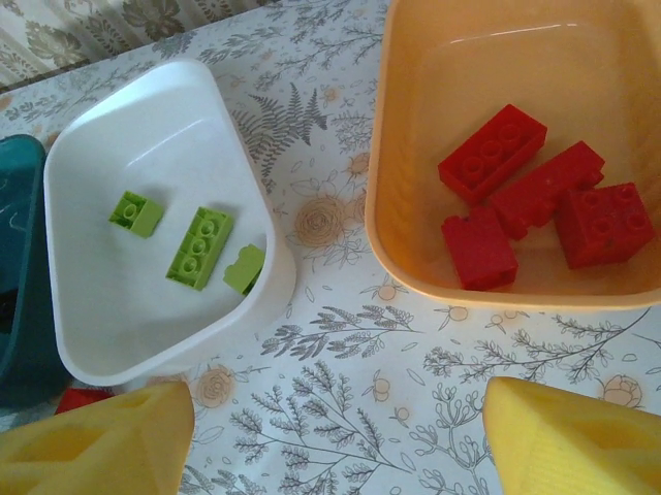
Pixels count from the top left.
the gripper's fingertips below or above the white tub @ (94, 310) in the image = below
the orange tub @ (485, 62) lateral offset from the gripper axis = 0.119 m right
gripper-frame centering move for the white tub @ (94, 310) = 0.175 m left, 0.095 m down
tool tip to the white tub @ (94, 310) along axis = 0.178 m
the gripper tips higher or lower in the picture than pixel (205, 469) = higher
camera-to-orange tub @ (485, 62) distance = 0.309 m
